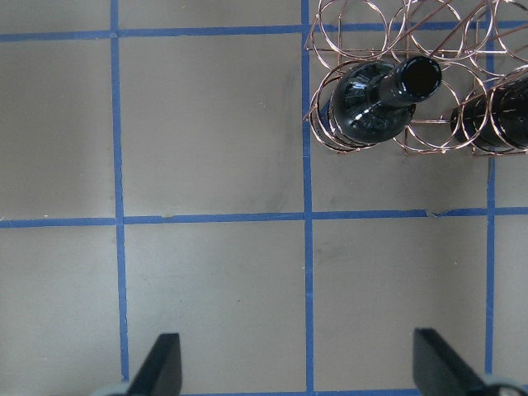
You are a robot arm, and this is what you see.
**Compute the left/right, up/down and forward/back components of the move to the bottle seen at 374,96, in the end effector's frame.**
right by 0.072 metres / up by 0.124 metres / forward by 0.148 metres

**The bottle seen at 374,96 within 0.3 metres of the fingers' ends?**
yes

